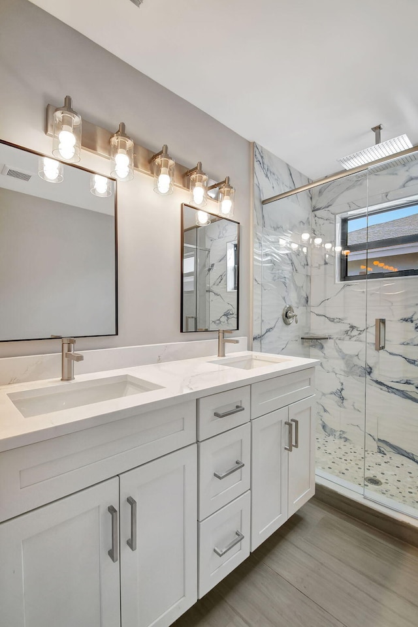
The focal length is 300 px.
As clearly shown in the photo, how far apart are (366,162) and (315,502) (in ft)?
7.60

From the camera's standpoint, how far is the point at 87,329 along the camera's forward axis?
132 cm

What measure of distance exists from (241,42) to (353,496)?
245cm

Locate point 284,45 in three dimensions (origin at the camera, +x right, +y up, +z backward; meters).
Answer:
(0.35, 1.26, -1.40)

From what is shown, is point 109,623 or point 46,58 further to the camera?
point 46,58

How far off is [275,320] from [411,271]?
1.00 m

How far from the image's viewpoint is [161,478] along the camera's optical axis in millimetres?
946

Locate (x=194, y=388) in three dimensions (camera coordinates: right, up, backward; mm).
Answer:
(-52, -267, -1062)

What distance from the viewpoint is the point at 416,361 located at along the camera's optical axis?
6.81 feet

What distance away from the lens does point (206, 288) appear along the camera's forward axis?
183cm

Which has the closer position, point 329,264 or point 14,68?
point 14,68

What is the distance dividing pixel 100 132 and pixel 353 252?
6.66ft

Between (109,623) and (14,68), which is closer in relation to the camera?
(109,623)

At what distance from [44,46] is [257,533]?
2.22 m

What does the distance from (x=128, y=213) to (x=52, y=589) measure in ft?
4.56

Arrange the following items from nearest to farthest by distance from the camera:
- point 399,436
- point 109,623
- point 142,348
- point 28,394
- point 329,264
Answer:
point 109,623, point 28,394, point 142,348, point 399,436, point 329,264

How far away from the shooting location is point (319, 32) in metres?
1.33

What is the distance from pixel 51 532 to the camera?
730 millimetres

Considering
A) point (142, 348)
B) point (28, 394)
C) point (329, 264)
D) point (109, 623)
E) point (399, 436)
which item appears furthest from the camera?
point (329, 264)

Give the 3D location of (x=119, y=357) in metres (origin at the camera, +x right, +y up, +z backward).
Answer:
(-0.42, -0.21, -1.41)

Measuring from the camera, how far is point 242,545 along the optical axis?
124 centimetres

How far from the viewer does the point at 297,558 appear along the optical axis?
1.42 m

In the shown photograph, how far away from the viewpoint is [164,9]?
123cm
